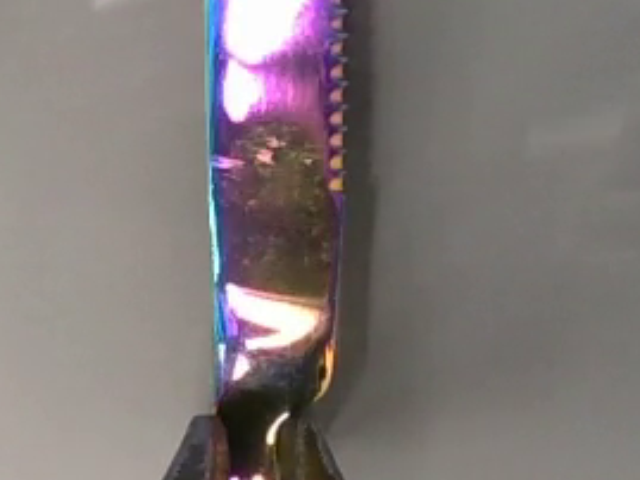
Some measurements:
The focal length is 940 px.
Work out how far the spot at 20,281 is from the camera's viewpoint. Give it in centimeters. 14.7cm
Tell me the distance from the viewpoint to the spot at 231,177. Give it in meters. 0.127m
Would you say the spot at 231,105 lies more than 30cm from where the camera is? nope
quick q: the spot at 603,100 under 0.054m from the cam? nope
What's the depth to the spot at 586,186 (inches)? 5.2in
